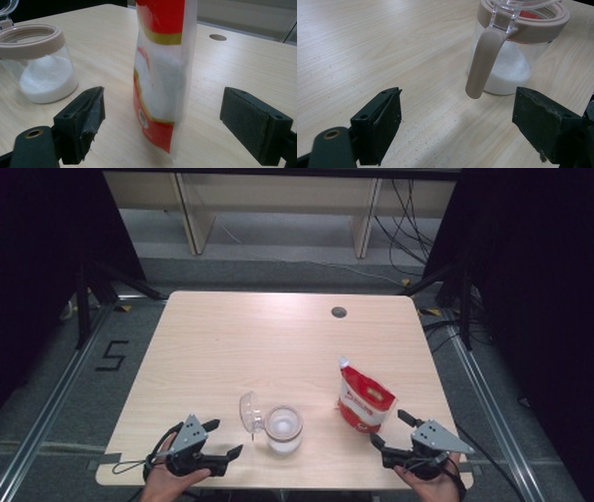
Question: Let me know the depth of the point at (222, 14). (in cm)
Answer: 131.3 cm

Question: Can you measure the point at (222, 14) to the jar at (37, 66) in cm?
Answer: 148.8 cm

Question: Is the jar at (37, 66) more distant from the camera than 8.5 cm? Write 1 for yes and 0 for no.
Answer: 1

Question: how far the point at (71, 27) from the point at (274, 32)
(in cm)
Answer: 139.6 cm

